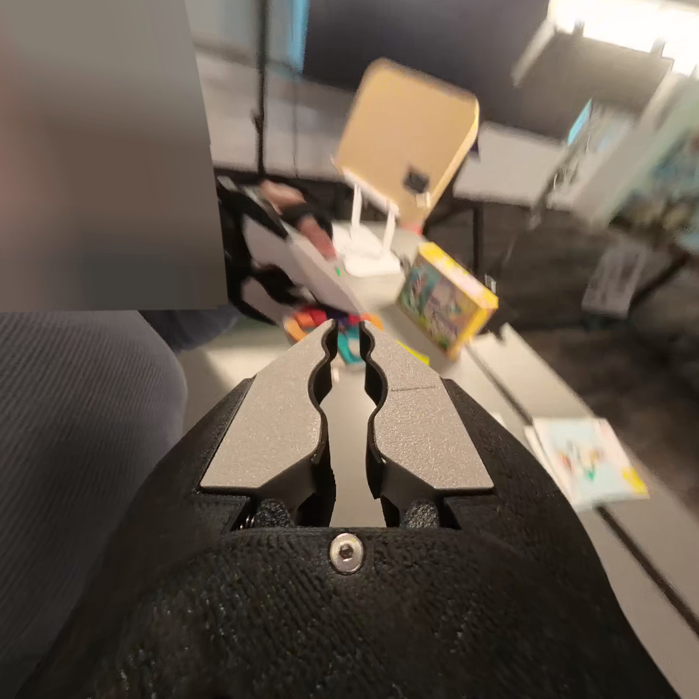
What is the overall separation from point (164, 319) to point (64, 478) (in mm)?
213

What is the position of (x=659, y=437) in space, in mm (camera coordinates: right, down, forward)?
(1704, 485, 1612)

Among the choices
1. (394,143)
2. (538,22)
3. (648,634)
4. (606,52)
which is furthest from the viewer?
(538,22)

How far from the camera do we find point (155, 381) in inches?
10.55

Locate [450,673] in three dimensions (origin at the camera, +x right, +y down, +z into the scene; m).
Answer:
(0.013, 0.042, 0.038)

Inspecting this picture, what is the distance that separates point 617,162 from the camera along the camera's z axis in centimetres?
394.2

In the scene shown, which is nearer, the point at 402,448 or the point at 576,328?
the point at 402,448

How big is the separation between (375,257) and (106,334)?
26.70 inches

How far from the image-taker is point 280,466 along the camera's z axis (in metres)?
0.069

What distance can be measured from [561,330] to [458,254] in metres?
1.003

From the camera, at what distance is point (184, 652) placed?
0.131ft

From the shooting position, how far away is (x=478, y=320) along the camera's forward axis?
548 millimetres

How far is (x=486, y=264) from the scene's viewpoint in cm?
256.1

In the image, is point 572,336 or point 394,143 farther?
point 572,336

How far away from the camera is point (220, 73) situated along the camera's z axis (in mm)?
2149

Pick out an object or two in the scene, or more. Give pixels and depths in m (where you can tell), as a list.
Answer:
- yellow cardboard set box (446, 299): 0.572 m
- model (310, 319)

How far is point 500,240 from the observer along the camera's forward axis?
3025mm

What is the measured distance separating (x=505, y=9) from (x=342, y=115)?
162.7cm
